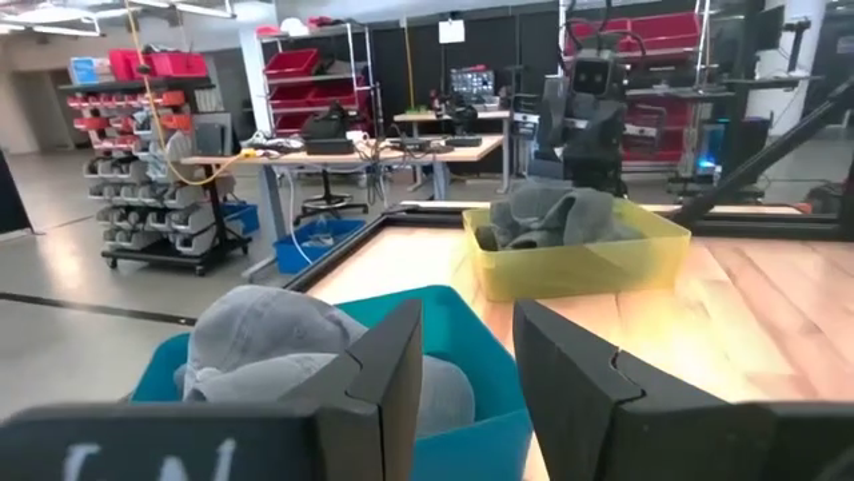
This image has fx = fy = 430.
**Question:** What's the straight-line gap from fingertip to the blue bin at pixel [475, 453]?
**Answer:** 180 millimeters away.

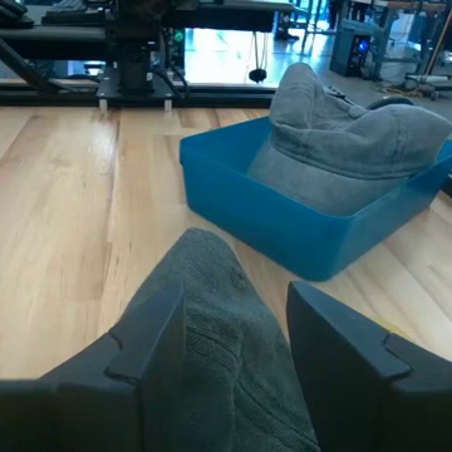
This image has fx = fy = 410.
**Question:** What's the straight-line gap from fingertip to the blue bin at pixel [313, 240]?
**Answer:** 211 millimeters away.

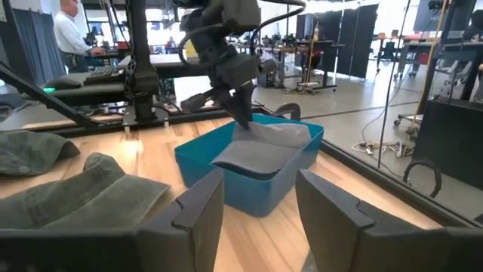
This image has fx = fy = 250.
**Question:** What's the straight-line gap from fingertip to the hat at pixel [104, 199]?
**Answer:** 304 millimeters away.

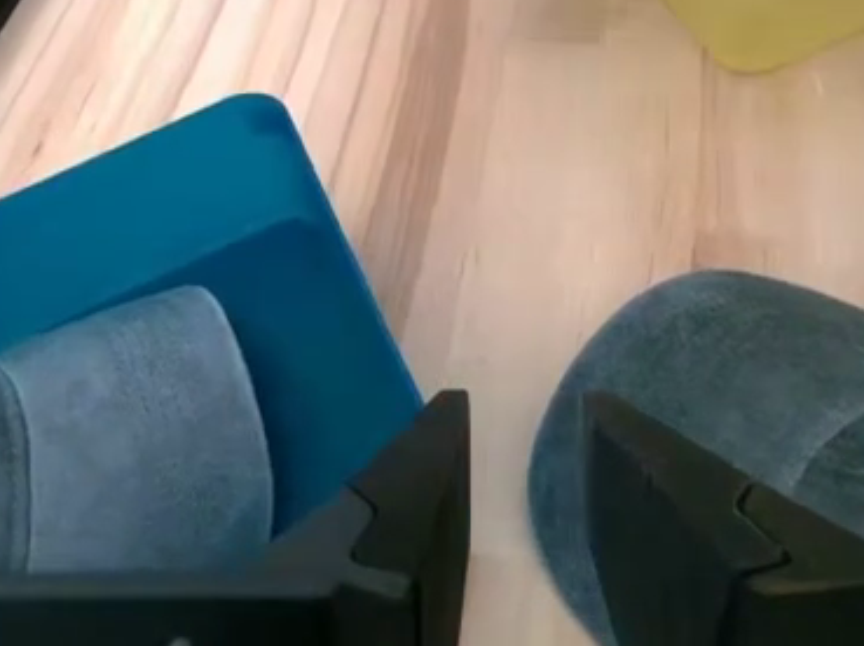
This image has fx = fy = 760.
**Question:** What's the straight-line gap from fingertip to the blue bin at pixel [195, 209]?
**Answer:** 245 millimeters away.

